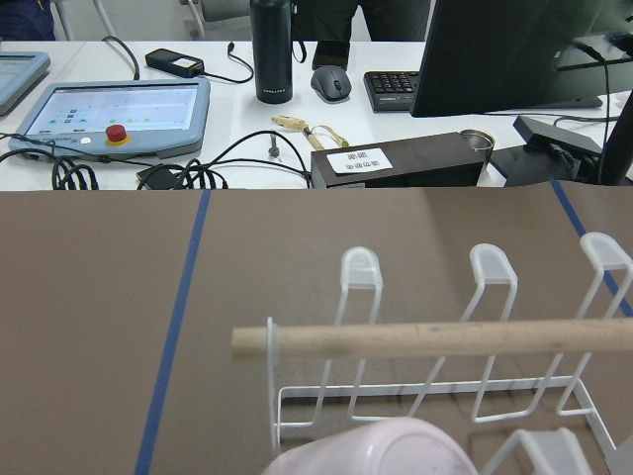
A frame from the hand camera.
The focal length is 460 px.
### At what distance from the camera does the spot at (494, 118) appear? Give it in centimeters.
84.2 centimeters

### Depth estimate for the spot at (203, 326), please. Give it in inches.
15.2 inches

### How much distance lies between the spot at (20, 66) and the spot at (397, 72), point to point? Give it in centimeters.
75.0 centimeters

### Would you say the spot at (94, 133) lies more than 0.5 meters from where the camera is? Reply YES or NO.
YES

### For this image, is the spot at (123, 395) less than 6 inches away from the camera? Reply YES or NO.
NO

